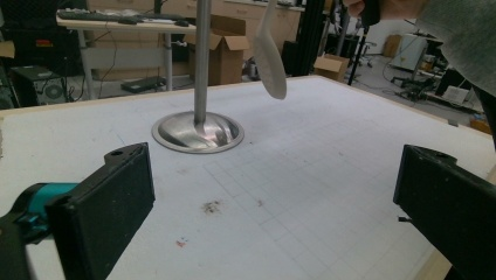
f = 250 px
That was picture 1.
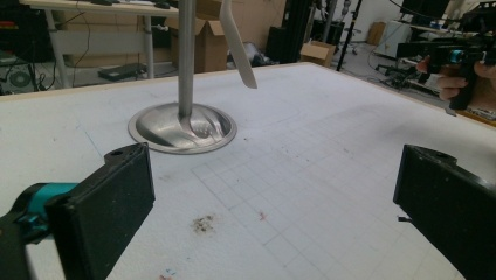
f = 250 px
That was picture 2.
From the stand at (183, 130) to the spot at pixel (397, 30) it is 410.9 centimetres.
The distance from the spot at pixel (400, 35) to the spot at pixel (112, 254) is 431.1 centimetres.
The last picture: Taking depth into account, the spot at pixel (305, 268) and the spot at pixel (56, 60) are 197.1 centimetres apart.
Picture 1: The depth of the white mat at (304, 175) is 34.6 centimetres.
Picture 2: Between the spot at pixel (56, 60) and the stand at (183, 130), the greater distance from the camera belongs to the spot at pixel (56, 60).
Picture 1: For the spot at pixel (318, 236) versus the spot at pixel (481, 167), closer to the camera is the spot at pixel (318, 236).
